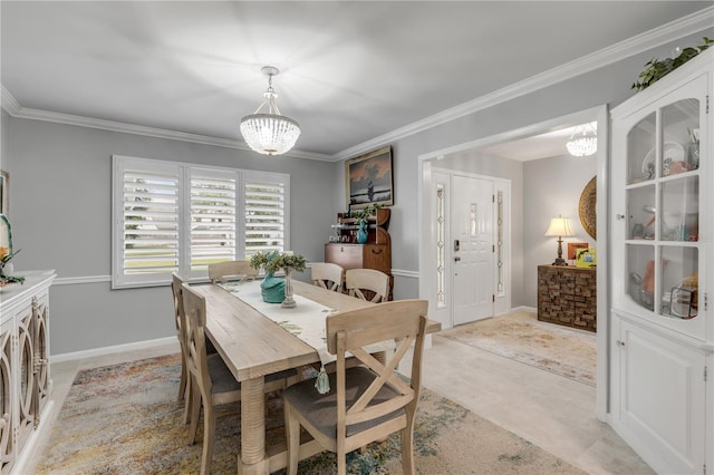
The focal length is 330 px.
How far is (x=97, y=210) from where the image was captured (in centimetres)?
360

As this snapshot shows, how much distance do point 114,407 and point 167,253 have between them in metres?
1.87

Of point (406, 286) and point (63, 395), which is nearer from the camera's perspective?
point (63, 395)

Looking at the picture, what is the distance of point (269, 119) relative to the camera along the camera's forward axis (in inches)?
90.1

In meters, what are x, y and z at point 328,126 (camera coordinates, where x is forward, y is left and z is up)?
(3.81, 0.33, 1.30)

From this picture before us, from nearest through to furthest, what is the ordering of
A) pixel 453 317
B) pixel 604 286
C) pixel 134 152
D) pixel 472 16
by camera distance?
1. pixel 472 16
2. pixel 604 286
3. pixel 134 152
4. pixel 453 317

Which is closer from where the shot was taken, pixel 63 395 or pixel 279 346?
pixel 279 346

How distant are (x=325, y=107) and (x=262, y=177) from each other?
69.8 inches

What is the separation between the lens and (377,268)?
4.00m

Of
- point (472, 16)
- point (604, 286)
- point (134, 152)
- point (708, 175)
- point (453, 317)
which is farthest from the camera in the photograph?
point (453, 317)

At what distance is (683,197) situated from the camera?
5.58ft

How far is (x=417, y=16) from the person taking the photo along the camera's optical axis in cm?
188

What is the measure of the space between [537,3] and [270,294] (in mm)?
2434

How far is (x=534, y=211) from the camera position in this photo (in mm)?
5473

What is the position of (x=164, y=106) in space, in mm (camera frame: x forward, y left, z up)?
(3186, 1884, 1284)

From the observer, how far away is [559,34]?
2062 millimetres

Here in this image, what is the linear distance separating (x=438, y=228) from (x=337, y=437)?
3598 millimetres

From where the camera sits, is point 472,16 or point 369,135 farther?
point 369,135

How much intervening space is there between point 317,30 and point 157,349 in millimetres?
3746

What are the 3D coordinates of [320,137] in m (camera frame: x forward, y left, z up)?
(4.26, 0.47, 1.31)

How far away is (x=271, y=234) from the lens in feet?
15.4

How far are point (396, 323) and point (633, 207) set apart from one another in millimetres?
1789

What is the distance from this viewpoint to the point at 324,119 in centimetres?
359
